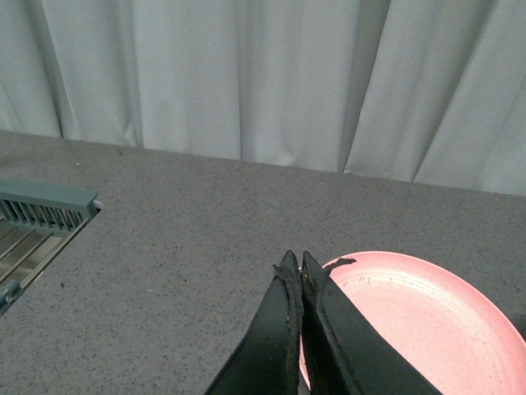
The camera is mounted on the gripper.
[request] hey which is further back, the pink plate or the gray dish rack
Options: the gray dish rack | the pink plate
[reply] the gray dish rack
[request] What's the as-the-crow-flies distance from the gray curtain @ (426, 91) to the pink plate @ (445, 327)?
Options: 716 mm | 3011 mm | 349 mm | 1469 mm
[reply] 349 mm
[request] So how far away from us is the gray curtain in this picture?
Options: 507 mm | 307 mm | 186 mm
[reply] 507 mm
